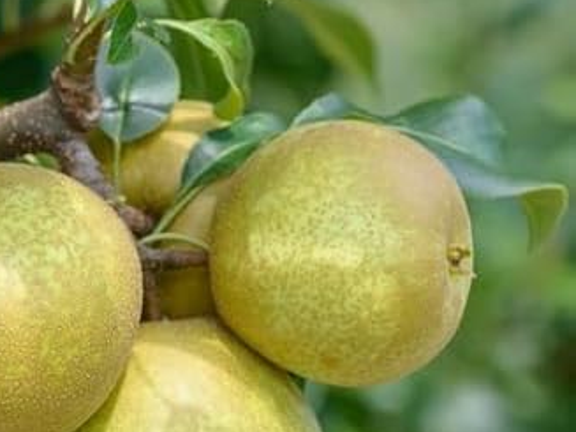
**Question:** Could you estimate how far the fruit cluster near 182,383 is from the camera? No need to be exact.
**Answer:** 71 centimeters.

